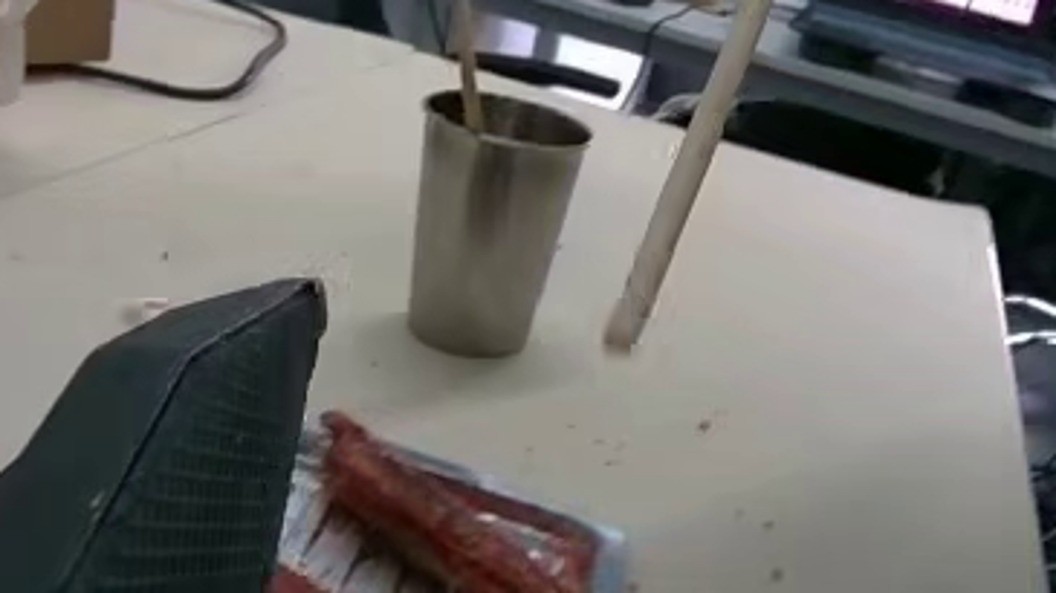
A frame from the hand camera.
[request] I want to know how far the cup is from the camera.
[reply] approximately 16.1 inches
[request] How long is the cup in actual size?
[reply] approximately 3.9 inches
[request] Tell me how wide the cup is.
[reply] approximately 2.0 inches
